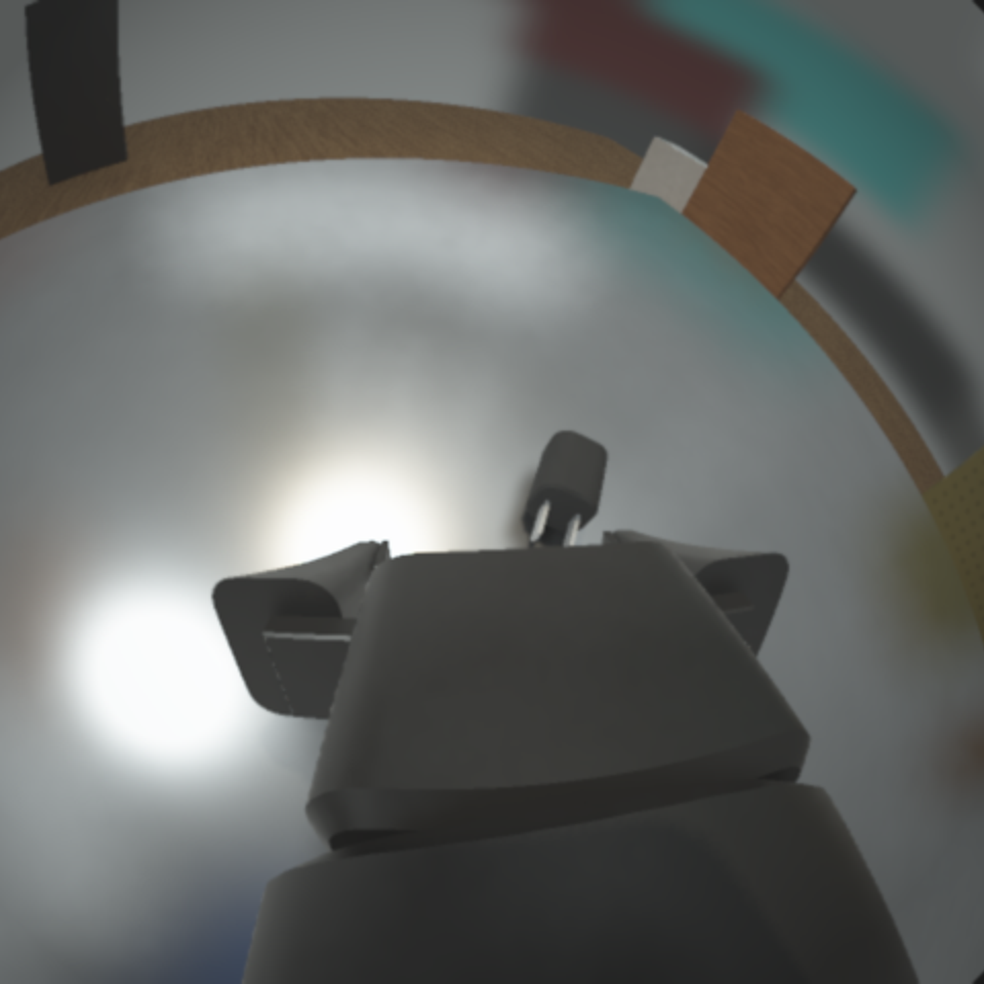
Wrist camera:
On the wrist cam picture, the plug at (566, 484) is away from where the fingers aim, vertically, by 0.3 centimeters up.
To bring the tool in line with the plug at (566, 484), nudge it right.
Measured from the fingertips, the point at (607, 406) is 13.6 centimeters away.
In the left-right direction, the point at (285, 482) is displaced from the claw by 7.5 centimeters left.
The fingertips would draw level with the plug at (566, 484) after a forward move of 3.8 centimeters.
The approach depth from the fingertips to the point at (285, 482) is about 4.3 centimeters.
